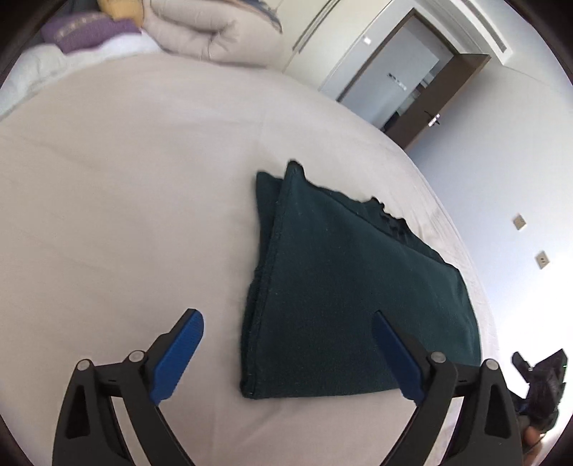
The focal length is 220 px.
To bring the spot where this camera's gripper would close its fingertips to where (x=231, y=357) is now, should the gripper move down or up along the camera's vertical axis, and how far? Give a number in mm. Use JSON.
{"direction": "down", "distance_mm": 38}

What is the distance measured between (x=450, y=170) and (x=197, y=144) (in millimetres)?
1877

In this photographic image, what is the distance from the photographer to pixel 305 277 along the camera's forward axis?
0.189 meters

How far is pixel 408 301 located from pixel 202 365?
24.2 centimetres

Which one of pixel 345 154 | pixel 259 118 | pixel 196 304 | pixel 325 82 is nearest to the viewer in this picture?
pixel 196 304

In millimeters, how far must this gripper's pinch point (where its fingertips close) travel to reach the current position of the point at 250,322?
34

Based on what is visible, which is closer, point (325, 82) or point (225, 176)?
point (225, 176)

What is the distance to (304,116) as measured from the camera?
20.45 inches

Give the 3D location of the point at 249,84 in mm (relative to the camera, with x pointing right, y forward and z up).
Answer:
(-110, 517, 484)

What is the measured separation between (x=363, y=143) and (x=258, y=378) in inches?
29.38

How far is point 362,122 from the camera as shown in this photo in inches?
40.17

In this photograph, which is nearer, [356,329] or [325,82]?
[356,329]

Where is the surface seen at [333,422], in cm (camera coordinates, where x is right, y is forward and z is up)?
(3.6, 12.6, -13.6)

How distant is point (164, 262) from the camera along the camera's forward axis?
0.461ft

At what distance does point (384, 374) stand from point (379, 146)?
86.0cm

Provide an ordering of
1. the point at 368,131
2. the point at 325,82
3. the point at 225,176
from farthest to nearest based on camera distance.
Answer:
the point at 325,82, the point at 368,131, the point at 225,176

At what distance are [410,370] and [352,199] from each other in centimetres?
29.1

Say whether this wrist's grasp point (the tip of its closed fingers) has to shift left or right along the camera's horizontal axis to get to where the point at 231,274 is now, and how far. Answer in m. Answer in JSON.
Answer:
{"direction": "left", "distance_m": 0.042}

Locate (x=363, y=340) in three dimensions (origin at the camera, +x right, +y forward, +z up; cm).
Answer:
(7.1, 18.1, -8.7)

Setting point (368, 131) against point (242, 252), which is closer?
point (242, 252)

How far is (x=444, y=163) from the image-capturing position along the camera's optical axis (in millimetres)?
1396

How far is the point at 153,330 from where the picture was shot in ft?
0.365

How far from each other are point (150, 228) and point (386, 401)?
26.1 centimetres

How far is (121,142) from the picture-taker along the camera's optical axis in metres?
0.177

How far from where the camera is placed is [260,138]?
31.8 centimetres

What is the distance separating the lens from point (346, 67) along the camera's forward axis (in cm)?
158.8

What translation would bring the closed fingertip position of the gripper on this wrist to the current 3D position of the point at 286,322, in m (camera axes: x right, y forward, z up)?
(0.000, 0.026, -0.021)
